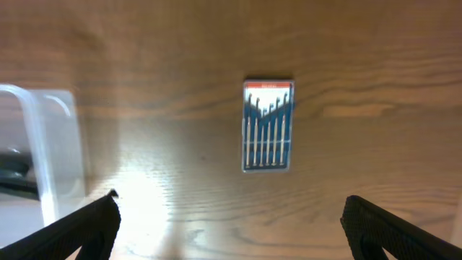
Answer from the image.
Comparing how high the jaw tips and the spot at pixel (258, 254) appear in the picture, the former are higher.
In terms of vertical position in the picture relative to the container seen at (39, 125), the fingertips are further down.
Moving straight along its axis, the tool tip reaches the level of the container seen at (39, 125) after 21.3 cm.
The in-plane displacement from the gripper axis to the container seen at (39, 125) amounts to 25.7 cm left and 5.4 cm down.
